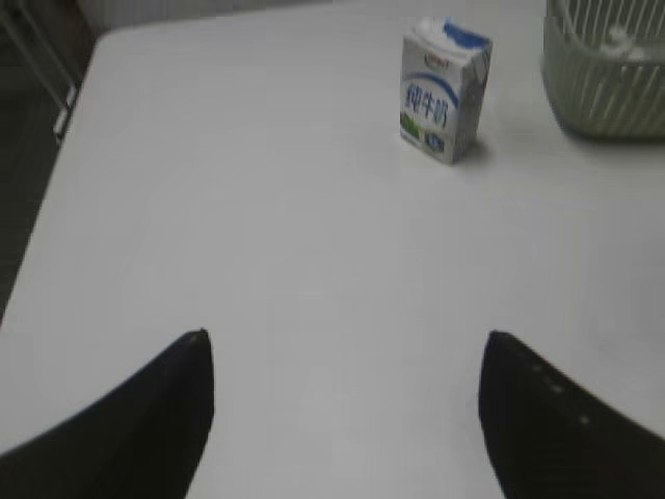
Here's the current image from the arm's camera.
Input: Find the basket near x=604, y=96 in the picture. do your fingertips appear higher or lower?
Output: lower
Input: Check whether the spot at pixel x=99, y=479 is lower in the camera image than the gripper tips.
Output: yes
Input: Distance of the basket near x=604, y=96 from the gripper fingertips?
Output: 410 millimeters
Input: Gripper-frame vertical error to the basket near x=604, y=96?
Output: up 31 millimeters
